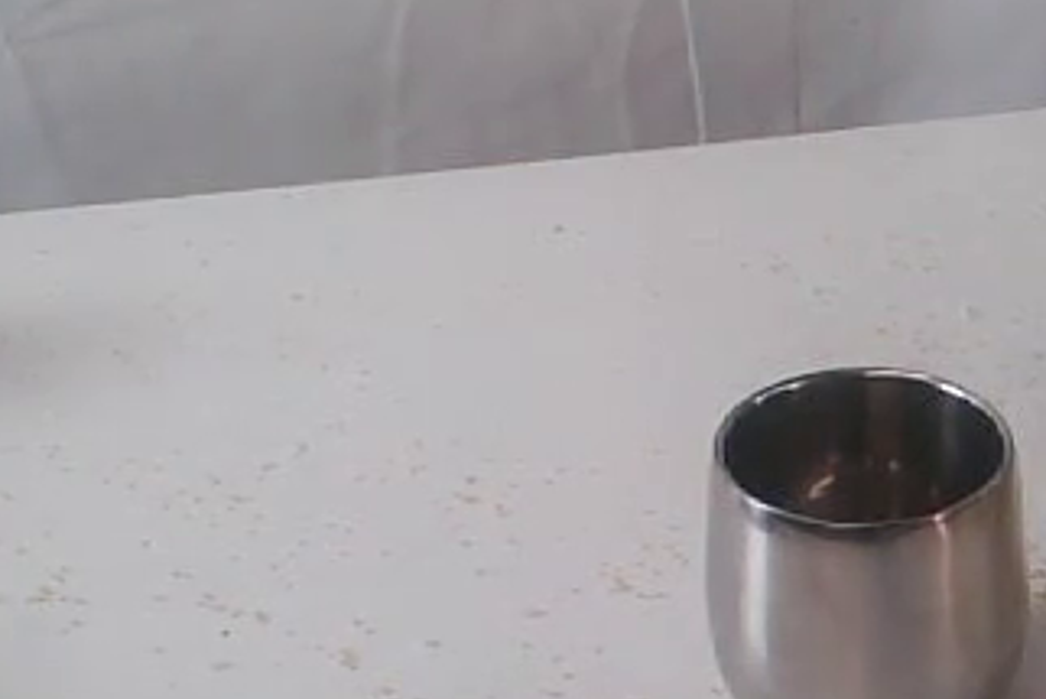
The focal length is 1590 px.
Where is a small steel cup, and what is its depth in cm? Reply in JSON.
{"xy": [865, 486], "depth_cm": 39.1}
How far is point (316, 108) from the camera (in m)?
0.79
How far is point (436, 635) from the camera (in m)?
0.42
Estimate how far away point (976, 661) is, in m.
0.35
